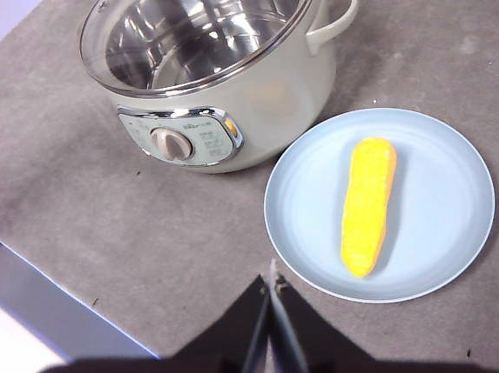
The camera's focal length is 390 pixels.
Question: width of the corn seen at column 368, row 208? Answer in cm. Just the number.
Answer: 3.6

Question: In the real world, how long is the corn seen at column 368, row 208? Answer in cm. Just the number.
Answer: 13.1

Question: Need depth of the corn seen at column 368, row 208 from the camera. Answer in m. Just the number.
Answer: 0.336

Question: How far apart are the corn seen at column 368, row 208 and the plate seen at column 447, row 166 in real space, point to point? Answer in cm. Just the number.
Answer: 9.6

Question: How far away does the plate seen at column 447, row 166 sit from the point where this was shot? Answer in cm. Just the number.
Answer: 36.9

